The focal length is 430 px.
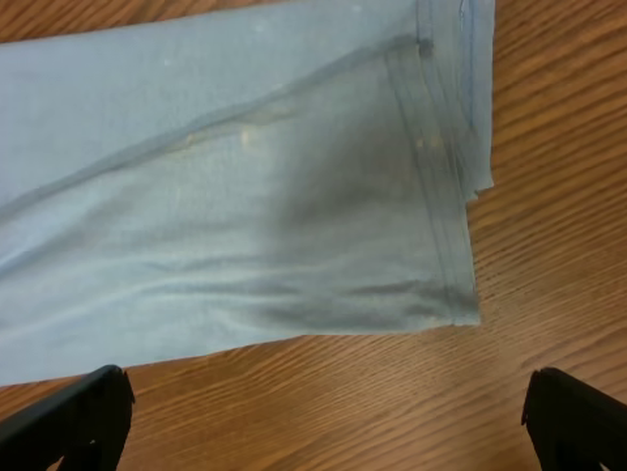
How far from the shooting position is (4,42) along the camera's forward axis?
22.7cm

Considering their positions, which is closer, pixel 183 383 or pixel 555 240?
pixel 555 240

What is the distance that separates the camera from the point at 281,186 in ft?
0.78

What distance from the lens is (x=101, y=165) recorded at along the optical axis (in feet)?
0.81

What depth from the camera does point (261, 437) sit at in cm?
30.9

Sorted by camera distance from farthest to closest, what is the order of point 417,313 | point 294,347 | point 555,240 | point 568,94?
point 294,347, point 417,313, point 555,240, point 568,94

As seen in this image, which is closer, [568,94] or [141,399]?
[568,94]

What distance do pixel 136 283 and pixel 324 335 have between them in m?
0.12

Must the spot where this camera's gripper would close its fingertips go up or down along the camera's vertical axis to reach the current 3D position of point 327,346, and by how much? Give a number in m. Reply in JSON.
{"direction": "down", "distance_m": 0.037}

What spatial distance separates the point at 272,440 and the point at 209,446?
50mm

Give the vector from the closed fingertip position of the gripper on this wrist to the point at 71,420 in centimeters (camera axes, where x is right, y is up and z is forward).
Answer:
(-4.5, 0.2, -2.0)

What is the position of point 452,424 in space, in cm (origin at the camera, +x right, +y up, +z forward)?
(9.5, -12.9, 28.5)

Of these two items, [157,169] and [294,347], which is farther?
[294,347]

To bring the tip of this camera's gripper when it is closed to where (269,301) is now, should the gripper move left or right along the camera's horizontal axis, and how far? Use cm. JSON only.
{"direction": "left", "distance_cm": 3.0}

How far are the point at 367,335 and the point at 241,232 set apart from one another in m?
0.10

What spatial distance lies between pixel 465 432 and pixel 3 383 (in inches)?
13.24

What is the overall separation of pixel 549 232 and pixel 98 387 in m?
0.23

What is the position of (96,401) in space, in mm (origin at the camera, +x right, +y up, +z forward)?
(-42, -32, 83)

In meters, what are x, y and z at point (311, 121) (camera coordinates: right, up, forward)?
(-0.001, 0.060, 0.222)

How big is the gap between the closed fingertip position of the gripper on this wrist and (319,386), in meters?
0.20

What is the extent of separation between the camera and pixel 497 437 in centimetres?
28.5

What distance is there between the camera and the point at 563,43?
0.19 m

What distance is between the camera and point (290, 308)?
0.870 ft

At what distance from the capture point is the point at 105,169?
0.807 ft

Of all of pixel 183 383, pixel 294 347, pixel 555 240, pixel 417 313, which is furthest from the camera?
pixel 183 383

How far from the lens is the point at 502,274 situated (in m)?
0.24

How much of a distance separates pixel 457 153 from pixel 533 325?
0.383ft
